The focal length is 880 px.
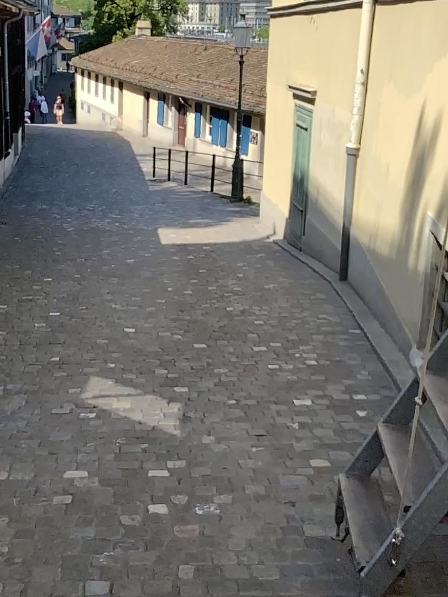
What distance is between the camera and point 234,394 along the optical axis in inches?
194

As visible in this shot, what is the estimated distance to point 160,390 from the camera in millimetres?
4983

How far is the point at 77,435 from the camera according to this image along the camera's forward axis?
4.26 m

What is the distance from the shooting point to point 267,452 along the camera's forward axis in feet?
13.4

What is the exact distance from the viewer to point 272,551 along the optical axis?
316cm

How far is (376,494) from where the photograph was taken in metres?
3.19

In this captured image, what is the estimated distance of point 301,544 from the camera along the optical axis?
127 inches

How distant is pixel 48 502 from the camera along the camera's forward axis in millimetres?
3509
